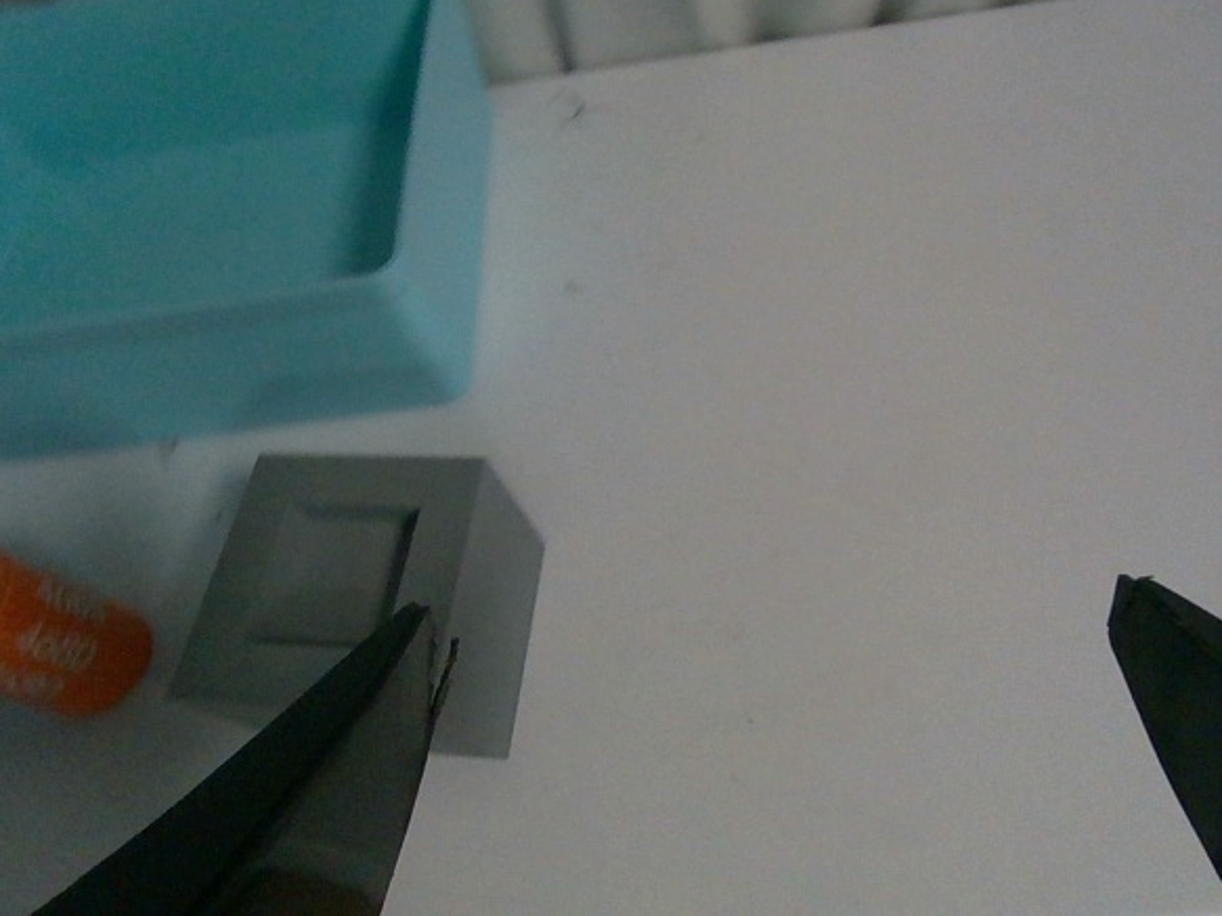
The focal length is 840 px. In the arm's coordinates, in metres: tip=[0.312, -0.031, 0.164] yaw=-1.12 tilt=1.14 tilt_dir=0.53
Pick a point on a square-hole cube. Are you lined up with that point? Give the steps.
Square-hole cube: at (359, 590)
Going straight down, the gripper lands at: (785, 864)
Gap right in the image ≈ -0.137 m
Gap up in the image ≈ 0.074 m
Image right, in the arm's axes = (cos(yaw), sin(yaw)) = (cos(-1.12), sin(-1.12)) = (0.436, -0.900)
Image up, in the arm's axes = (-sin(yaw), cos(yaw)) = (0.900, 0.436)
Move = gap right × image right + gap up × image up = -0.137 × (0.436, -0.900) + 0.074 × (0.900, 0.436) = (0.007, 0.156) m
New position = tip + move = (0.312, -0.031) + (0.007, 0.156) = (0.319, 0.125) m
Length of the move = √(0.007² + 0.156²) = 0.156 m
Lined up (within 0.02 m)? 0.156 ≥ 0.02, so no
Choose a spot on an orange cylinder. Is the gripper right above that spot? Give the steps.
Orange cylinder: at (63, 644)
Going straight down, the gripper lands at: (785, 864)
Gap right in the image ≈ -0.267 m
Gap up in the image ≈ 0.068 m
Image right, in the arm's axes = (cos(yaw), sin(yaw)) = (cos(-1.12), sin(-1.12)) = (0.436, -0.900)
Image up, in the arm's axes = (-sin(yaw), cos(yaw)) = (0.900, 0.436)
Move = gap right × image right + gap up × image up = -0.267 × (0.436, -0.900) + 0.068 × (0.900, 0.436) = (-0.055, 0.270) m
New position = tip + move = (0.312, -0.031) + (-0.055, 0.270) = (0.257, 0.239) m
Length of the move = √((-0.055)² + 0.270²) = 0.276 m
Lined up (within 0.02 m)? 0.276 ≥ 0.02, so no
